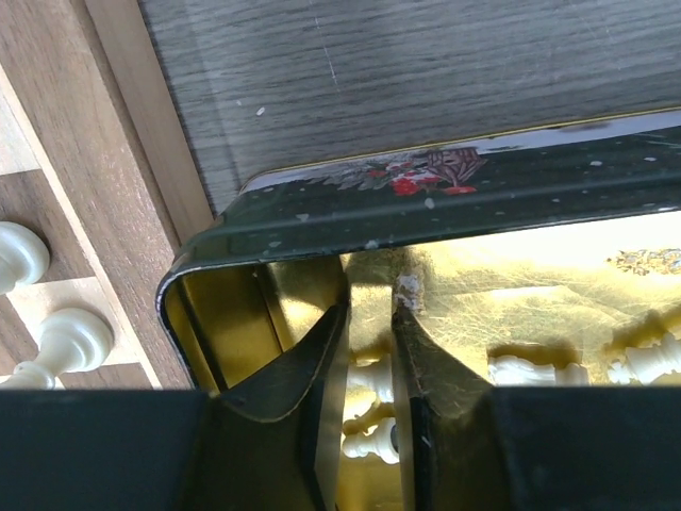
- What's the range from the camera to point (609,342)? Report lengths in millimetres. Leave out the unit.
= 143
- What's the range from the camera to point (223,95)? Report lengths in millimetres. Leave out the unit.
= 128
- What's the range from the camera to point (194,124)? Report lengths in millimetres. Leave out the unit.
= 133
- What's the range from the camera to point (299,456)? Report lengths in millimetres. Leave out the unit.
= 59
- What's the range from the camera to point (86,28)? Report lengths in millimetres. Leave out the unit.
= 102
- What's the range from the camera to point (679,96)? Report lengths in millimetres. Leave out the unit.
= 110
